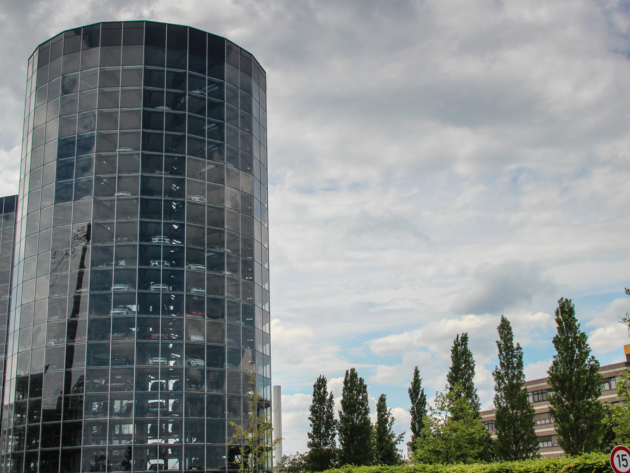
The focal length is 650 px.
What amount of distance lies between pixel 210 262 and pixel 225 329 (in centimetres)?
498

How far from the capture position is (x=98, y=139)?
4825cm

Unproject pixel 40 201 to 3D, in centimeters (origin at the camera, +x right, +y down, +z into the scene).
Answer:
(-2018, -259, 4913)

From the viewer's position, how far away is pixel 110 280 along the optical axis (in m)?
45.3

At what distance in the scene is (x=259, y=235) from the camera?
52421mm

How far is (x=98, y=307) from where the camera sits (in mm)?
44809

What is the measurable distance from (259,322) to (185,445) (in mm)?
11009

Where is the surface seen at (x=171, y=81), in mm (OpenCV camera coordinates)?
(-10764, -11691, 49728)

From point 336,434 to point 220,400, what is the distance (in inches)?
859

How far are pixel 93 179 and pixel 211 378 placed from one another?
1645cm

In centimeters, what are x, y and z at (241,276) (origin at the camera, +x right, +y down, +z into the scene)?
(-551, 299, 4947)

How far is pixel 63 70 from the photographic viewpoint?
50897 mm

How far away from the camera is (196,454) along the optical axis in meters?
43.4

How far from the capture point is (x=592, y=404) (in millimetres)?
47836

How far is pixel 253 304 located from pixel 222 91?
661 inches

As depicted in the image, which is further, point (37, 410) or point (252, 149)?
point (252, 149)

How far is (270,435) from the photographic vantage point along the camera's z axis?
44760 millimetres

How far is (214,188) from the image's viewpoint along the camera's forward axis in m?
49.2

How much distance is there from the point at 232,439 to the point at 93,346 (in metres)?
11.1
